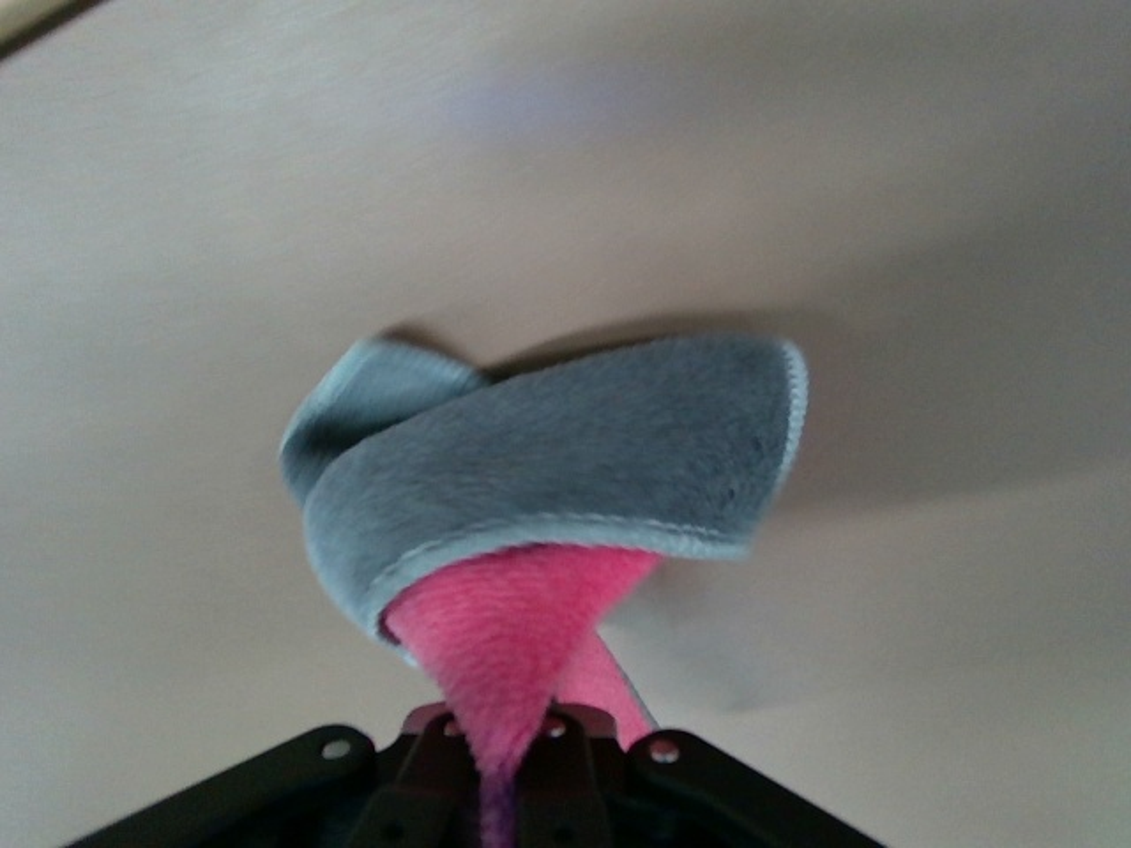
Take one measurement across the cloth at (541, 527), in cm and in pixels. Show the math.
Real size: about 12.3 cm
Edges: (369, 635), (805, 364)
Apparent size = sqrt((805 - 369)^2 + (635 - 364)^2) = 513 px
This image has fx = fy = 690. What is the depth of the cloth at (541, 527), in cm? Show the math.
Depth = focal length * real size / apparent size = 690 * 12.3 / 513 = 16.5 cm
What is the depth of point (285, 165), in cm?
15.7
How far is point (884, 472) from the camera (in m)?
0.188
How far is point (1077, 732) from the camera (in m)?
0.235
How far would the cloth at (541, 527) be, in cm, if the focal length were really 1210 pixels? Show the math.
Depth = focal length * real size / apparent size = 1210 * 12.3 / 513 = 29.0 cm
